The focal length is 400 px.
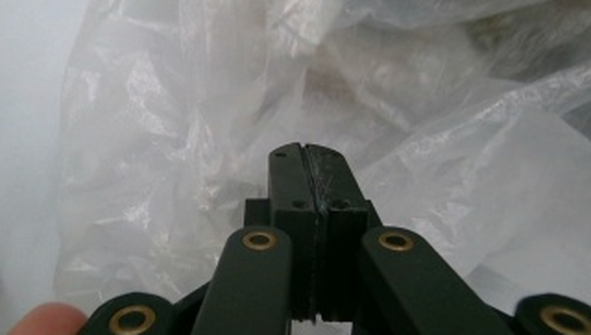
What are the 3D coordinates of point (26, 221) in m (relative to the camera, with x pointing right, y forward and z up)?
(-0.079, 0.111, -0.016)

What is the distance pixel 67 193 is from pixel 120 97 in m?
0.036

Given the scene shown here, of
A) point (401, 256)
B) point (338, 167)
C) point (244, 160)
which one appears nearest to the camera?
point (401, 256)

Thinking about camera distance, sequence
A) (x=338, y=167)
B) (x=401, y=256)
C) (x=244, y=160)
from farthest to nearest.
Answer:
1. (x=244, y=160)
2. (x=338, y=167)
3. (x=401, y=256)

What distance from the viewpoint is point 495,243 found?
11.3cm

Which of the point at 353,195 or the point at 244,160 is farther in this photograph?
the point at 244,160

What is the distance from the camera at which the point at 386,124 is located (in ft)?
0.445

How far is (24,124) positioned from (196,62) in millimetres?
62

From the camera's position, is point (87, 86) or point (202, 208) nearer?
point (202, 208)

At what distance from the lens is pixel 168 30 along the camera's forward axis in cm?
15.3

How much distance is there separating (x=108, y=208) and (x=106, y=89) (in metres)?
0.049

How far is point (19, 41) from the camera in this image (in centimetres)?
14.9

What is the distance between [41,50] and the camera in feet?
0.484

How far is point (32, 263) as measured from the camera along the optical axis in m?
0.104

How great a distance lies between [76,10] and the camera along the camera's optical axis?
0.535 ft

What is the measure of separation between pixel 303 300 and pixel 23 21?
16.2cm

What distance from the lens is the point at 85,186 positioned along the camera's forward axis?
106 millimetres

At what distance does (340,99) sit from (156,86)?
0.208 ft

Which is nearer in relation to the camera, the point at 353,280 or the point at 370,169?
the point at 353,280

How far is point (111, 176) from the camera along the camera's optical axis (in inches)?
4.22

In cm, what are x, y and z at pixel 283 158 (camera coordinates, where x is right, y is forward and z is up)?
(-0.3, 9.7, 0.2)

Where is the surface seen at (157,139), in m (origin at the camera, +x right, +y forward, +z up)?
(-0.041, 0.117, 0.008)

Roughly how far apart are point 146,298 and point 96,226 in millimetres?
48
